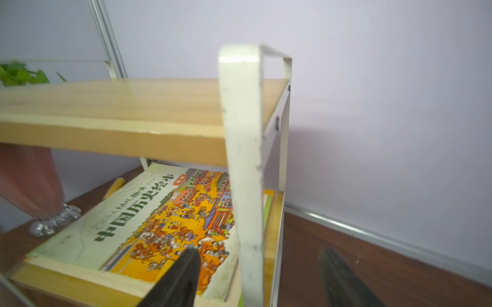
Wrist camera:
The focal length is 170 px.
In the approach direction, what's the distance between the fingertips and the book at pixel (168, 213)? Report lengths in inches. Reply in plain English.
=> For the fingertips to be even with the book at pixel (168, 213), the arm must advance 5.1 in.
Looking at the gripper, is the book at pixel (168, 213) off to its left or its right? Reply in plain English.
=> From the hand's current position, the book at pixel (168, 213) is to the left.
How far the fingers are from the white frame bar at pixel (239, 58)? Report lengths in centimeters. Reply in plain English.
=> The white frame bar at pixel (239, 58) lies roughly 8.9 cm from the fingertips.
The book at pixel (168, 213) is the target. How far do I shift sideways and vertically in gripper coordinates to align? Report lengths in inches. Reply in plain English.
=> In the tool frame, pointing the fingers straight at the book at pixel (168, 213) calls for a shift of 4.9 in to the left and 4.2 in down.
